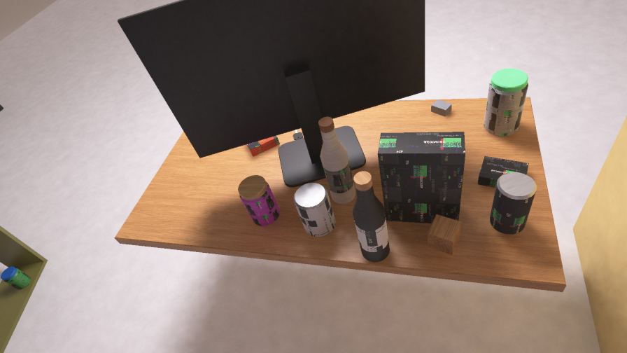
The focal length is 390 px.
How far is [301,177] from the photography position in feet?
3.276

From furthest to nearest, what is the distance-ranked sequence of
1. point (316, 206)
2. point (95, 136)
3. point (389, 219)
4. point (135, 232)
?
point (95, 136)
point (135, 232)
point (389, 219)
point (316, 206)

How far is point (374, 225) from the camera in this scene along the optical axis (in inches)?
27.99

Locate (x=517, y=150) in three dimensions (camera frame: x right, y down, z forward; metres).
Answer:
(0.485, -0.062, 0.922)

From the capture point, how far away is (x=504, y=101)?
88.2 cm

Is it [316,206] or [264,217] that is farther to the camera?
[264,217]

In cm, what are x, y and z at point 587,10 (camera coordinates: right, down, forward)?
(160.9, -97.2, 227.6)

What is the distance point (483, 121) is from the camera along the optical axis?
39.71 inches

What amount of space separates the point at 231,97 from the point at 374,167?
15.27 inches

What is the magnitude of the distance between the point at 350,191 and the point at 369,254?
17.2cm

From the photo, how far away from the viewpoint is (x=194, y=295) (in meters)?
1.549

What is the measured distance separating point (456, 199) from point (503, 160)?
20.2 cm

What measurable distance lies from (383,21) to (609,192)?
849 millimetres

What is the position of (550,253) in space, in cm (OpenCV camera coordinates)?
(45.1, 14.7, 73.8)

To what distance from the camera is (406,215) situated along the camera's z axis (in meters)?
0.834

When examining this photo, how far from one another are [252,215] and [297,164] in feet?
0.679

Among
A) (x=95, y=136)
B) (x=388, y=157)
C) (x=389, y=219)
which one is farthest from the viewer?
(x=95, y=136)

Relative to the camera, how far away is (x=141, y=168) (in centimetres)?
217.2

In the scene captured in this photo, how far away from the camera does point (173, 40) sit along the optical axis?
2.482 ft

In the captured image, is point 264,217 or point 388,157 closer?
point 388,157

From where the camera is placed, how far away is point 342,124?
3.675 feet

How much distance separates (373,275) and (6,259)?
5.526ft

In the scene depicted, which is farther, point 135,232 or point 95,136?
point 95,136
